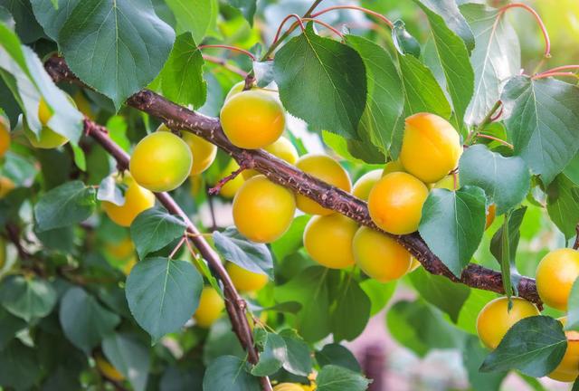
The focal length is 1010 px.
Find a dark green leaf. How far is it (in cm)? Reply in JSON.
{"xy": [322, 82], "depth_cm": 61.7}
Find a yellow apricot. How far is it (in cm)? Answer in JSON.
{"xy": [430, 147], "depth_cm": 61.6}
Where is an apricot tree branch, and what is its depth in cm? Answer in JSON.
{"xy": [302, 184], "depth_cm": 65.0}
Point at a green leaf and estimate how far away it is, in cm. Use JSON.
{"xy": [379, 92], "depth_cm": 61.8}
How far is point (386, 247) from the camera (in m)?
0.65
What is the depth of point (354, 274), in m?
0.78
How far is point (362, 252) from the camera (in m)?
0.66
